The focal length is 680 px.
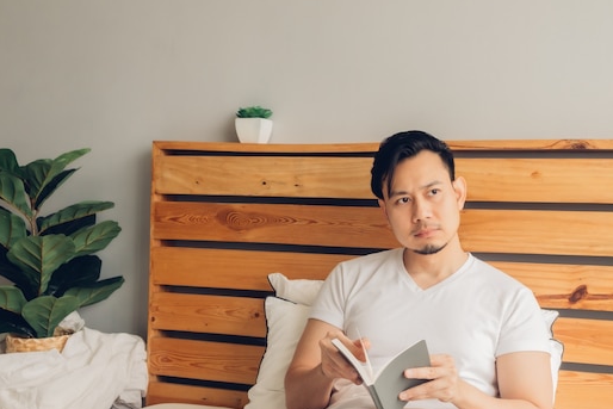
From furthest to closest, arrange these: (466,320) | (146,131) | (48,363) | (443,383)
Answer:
(146,131) → (48,363) → (466,320) → (443,383)

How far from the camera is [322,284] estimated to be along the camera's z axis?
1.98 m

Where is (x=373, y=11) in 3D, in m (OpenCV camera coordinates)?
(0.21, -0.61, 2.17)

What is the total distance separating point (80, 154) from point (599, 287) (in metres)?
1.64

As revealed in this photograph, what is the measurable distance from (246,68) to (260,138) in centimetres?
28

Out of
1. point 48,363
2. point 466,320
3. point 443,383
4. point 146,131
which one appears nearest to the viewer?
point 443,383

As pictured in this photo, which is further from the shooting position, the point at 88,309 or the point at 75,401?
the point at 88,309

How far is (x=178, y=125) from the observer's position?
242 cm

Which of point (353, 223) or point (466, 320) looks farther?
point (353, 223)

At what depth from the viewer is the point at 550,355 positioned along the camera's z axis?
1538 mm

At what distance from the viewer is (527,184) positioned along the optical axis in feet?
6.31

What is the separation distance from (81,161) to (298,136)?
855 millimetres

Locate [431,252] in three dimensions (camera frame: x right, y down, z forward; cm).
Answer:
(30, 11, 163)

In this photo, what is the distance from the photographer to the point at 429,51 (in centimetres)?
210

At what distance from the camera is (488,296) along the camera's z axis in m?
1.62

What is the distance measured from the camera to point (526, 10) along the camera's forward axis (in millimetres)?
2008

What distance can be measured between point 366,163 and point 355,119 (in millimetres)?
201

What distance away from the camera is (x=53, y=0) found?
2.60m

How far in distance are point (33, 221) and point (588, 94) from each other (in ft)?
5.94

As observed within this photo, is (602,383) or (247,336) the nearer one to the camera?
(602,383)

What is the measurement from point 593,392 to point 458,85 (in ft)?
3.16

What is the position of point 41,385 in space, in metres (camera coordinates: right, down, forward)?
(-0.78, 0.53, 2.01)

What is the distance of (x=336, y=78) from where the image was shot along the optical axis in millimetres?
2218
